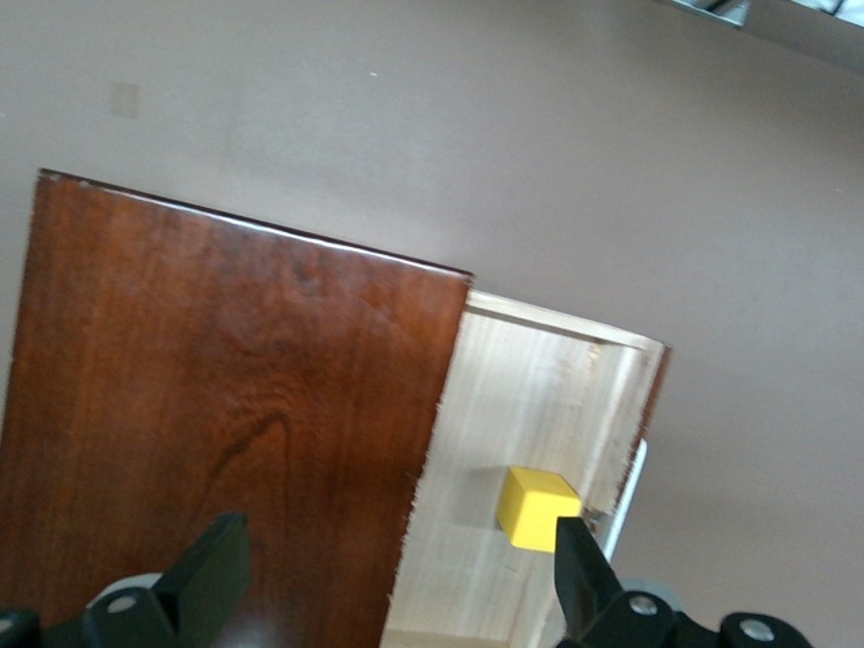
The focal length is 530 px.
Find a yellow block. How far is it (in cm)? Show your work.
Position in the image: (537, 498)
Endpoints: (529, 548), (548, 472)
Apparent span = sqrt((548 - 529)^2 + (548 - 472)^2) = 78 px
Actual span ≈ 6.3 cm
Depth = focal length * actual span / apparent span = 530 * 6.3 / 78 = 42.8 cm
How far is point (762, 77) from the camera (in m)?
0.54
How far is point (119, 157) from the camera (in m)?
0.48
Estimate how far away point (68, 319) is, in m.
0.30
